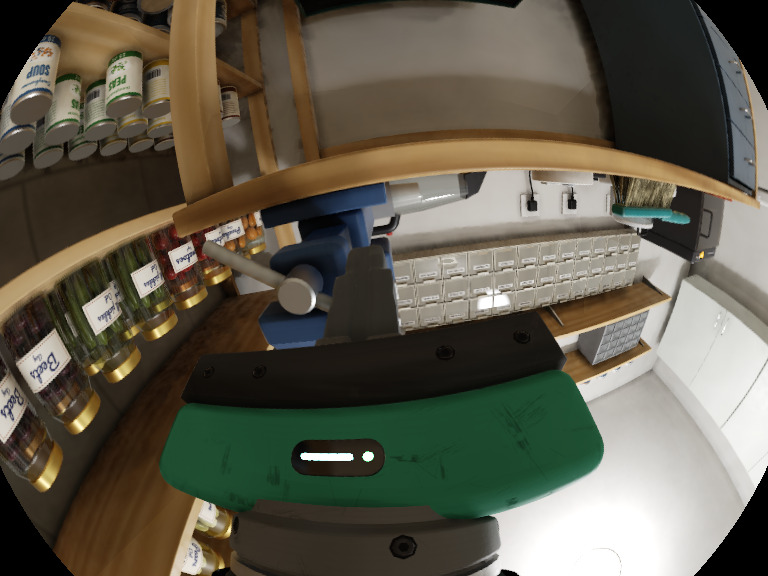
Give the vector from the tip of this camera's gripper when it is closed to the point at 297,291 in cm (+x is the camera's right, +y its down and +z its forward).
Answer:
(-3.9, 1.8, -1.3)

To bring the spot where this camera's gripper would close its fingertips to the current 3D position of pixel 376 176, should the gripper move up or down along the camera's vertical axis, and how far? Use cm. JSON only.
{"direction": "up", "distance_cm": 7.5}

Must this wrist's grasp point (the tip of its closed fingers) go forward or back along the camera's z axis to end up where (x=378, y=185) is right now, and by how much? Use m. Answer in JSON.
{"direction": "forward", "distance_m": 0.056}

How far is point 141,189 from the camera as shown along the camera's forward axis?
458mm

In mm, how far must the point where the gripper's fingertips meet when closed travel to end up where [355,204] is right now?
86

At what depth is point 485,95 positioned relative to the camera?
2.095 feet

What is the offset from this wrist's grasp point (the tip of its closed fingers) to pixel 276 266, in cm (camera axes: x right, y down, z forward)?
(-6.3, 0.2, 0.9)

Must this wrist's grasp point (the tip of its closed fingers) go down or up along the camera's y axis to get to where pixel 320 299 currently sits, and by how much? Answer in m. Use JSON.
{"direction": "down", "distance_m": 0.023}

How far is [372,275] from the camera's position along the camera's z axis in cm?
11.6

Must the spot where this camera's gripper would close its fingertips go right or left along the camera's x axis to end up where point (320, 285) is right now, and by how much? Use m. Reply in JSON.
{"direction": "left", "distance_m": 0.030}

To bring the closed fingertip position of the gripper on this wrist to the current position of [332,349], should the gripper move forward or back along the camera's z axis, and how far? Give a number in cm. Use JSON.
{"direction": "back", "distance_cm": 8.5}

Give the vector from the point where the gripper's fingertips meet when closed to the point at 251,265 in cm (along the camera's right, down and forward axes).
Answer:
(-7.0, 0.3, -1.4)

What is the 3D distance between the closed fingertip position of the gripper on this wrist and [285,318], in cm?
8.0

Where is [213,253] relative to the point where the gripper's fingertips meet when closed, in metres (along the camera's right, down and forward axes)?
(-0.095, -0.005, -0.020)

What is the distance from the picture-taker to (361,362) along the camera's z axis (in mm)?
61

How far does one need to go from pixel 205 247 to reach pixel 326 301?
86 mm

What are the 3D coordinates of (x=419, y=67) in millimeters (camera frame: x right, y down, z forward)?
(115, -716, 605)

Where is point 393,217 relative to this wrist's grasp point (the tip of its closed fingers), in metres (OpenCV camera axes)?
(0.033, -0.162, 0.478)

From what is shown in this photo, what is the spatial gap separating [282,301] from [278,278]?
1.4 cm
